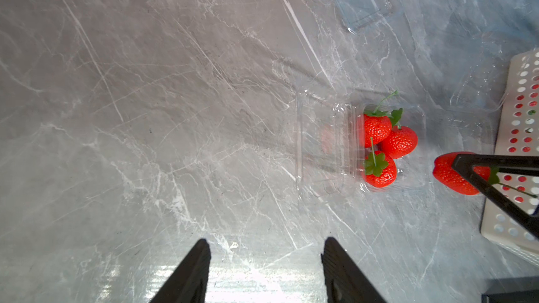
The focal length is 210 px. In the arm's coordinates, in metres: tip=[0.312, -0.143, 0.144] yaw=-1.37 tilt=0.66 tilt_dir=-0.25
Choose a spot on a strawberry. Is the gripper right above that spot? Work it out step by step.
Strawberry: pixel (400, 142)
Where the gripper would land: (229, 198)
Error right in the image ≈ 0.199 m
Error up in the image ≈ 0.054 m
Image right, in the arm's axes = (cos(yaw), sin(yaw)) = (cos(-1.37), sin(-1.37)) = (0.199, -0.980)
Image up, in the arm's axes = (-sin(yaw), cos(yaw)) = (0.980, 0.199)
Move = error right · image right + error up · image up = 0.199 · (0.199, -0.980) + 0.054 · (0.980, 0.199) = (0.093, -0.184) m
Target = tip + move = (0.312, -0.143) + (0.093, -0.184) = (0.405, -0.327) m
Distance to move = √(0.093² + (-0.184)²) = 0.206 m
Lined up (within 0.02 m)? 0.206 ≥ 0.02, so no
